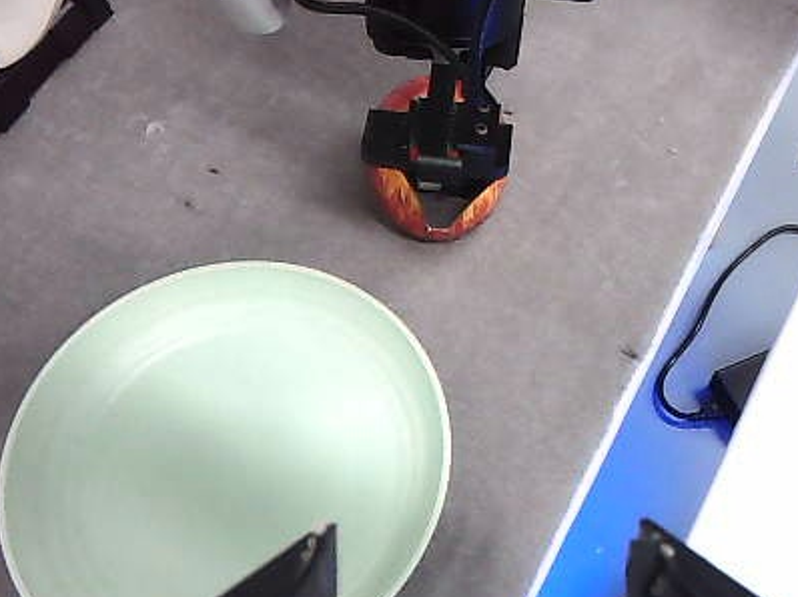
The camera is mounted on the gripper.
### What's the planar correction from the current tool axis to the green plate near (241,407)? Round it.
5 inches left and 4 inches down.

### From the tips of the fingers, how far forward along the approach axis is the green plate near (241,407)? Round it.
12 inches.

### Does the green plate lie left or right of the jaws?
Left.

